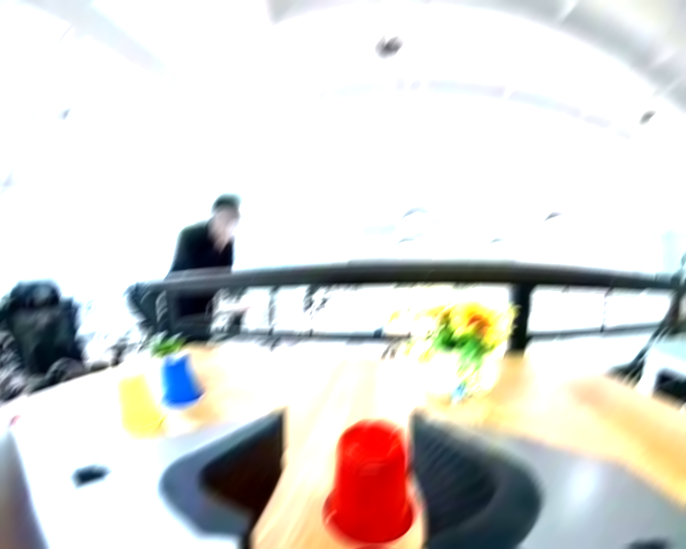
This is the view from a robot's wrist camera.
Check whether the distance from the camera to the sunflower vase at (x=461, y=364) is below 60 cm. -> yes
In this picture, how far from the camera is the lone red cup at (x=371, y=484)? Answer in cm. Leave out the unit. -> 9.6
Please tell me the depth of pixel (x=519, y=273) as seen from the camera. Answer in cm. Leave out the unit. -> 57.7
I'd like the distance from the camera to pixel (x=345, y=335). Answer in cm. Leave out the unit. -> 68.9
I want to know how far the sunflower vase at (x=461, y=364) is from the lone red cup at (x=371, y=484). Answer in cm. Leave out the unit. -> 23.4
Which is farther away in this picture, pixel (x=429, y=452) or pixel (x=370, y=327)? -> pixel (x=370, y=327)
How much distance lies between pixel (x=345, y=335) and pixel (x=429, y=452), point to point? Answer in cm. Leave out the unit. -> 64.0
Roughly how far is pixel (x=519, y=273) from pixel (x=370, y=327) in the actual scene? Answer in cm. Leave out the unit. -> 702.7
